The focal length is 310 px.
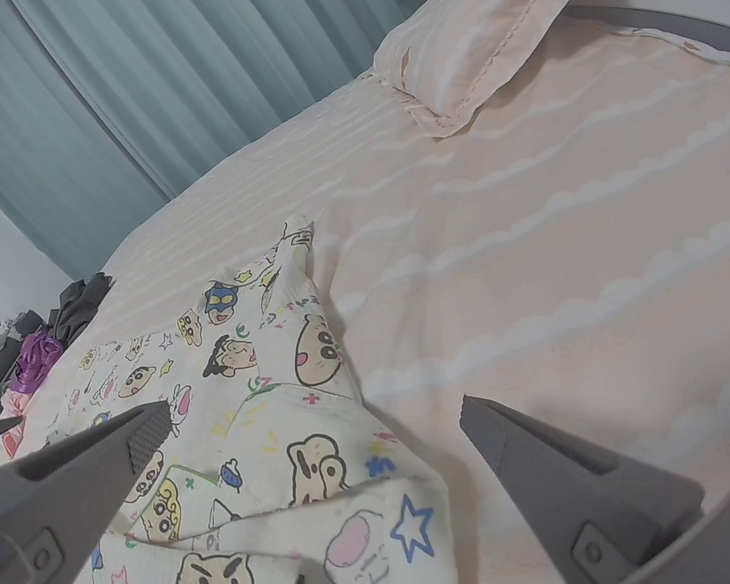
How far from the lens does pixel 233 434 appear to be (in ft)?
0.53

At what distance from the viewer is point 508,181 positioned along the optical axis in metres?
0.24

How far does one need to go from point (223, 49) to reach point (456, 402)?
1621 millimetres

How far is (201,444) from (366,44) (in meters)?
1.60

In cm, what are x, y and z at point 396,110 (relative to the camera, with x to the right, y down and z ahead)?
(6.2, -29.8, 46.6)

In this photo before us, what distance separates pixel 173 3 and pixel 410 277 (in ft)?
5.50

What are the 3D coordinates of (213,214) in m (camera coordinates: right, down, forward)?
(-0.349, -0.177, 0.643)

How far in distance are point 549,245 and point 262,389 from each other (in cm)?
19.7

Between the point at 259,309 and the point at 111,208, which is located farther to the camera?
the point at 111,208

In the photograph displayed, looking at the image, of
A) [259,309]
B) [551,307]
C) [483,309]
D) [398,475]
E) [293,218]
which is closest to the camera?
[398,475]

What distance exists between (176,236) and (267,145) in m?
0.43

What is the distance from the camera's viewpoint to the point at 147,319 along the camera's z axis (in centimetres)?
42.2

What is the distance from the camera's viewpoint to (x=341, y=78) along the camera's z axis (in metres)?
1.24

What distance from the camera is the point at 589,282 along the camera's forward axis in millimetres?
155

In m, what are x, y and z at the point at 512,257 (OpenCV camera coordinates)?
(0.094, -0.020, 0.190)

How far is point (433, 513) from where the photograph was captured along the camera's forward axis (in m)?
0.11

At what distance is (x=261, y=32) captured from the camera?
103.7cm

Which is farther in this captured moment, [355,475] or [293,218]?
[293,218]

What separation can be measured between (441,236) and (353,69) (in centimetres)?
142.1

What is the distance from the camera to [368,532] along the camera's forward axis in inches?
4.92

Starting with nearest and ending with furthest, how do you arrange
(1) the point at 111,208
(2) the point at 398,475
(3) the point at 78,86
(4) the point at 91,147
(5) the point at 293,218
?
(2) the point at 398,475 < (5) the point at 293,218 < (3) the point at 78,86 < (4) the point at 91,147 < (1) the point at 111,208

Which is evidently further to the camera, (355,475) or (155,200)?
(155,200)

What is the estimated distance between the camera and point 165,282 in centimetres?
49.4
